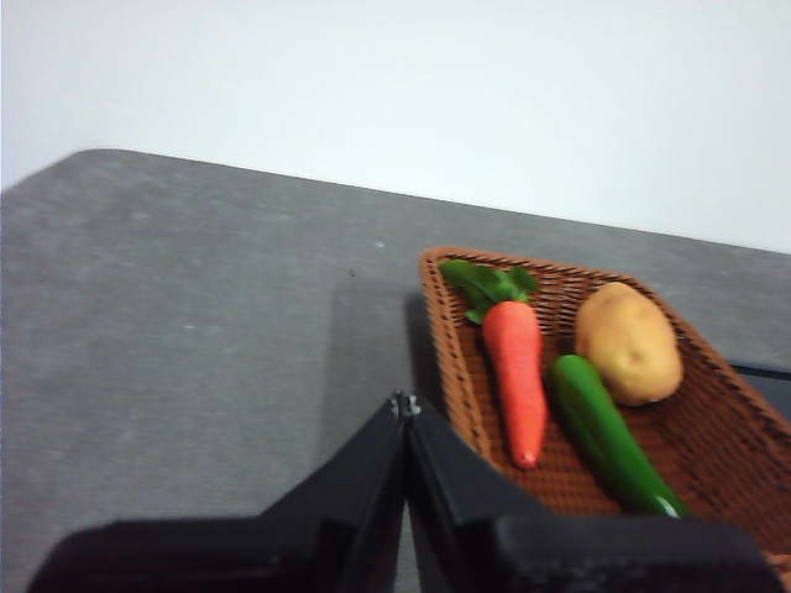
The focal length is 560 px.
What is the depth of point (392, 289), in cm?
50.5
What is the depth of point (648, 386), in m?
0.35
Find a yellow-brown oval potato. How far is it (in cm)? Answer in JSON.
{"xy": [629, 342], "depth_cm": 36.2}
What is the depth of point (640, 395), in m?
0.36
